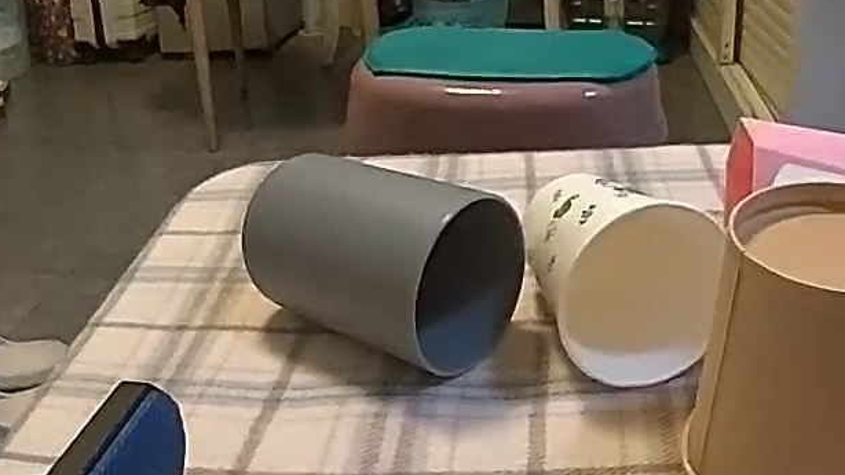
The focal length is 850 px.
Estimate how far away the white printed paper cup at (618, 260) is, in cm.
31.8
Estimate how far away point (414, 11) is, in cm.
193.3
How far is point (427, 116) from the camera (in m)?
0.821
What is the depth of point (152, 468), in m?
0.096
